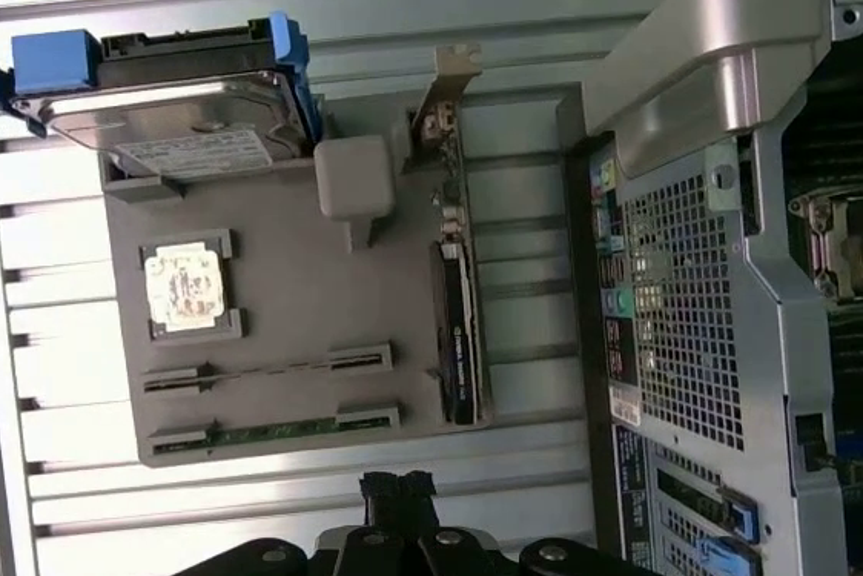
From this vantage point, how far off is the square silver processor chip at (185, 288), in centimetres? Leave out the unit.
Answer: 34.8
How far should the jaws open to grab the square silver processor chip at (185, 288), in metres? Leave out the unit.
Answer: 0.044
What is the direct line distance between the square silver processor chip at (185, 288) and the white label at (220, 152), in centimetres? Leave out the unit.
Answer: 8.9
